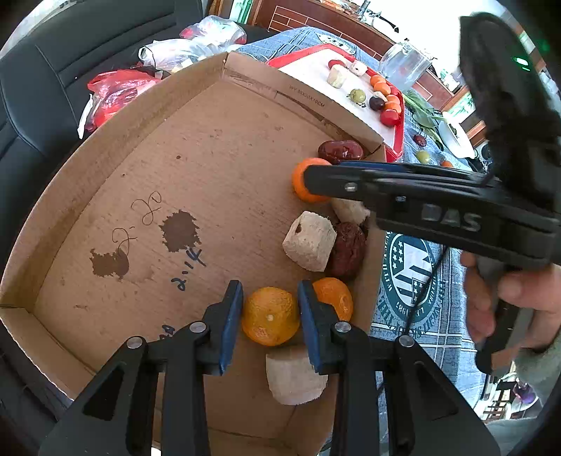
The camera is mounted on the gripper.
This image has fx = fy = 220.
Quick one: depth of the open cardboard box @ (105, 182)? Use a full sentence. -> The camera is separated from the open cardboard box @ (105, 182) by 11.9 cm.
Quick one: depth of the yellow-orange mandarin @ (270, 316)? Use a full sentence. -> The camera is separated from the yellow-orange mandarin @ (270, 316) by 10.4 cm.
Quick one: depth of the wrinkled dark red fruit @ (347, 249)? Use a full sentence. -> The camera is separated from the wrinkled dark red fruit @ (347, 249) by 14.5 cm.
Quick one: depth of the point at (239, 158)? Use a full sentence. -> The camera is separated from the point at (239, 158) by 16.4 cm.
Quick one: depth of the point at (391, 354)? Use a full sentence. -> The camera is separated from the point at (391, 354) by 6.3 cm.
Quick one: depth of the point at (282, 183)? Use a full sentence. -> The camera is separated from the point at (282, 183) by 17.0 cm.
